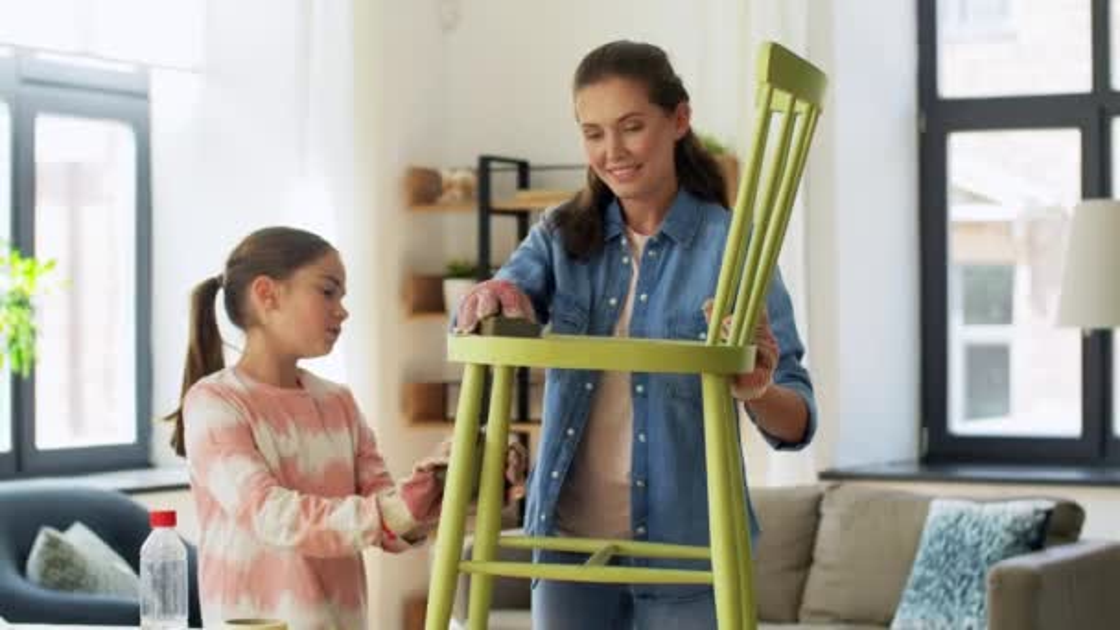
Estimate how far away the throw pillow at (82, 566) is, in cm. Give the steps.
Edge pixels: (27, 561), (138, 576)
Actual size ≈ 29.0 cm
Size in the image = sqrt((138 - 27)^2 + (576 - 561)^2) = 112 px
Focal length ≈ 1860 px
Distance from the camera = focal length * actual size / size in the image = 1860 * 29.0 / 112 = 481.6 cm
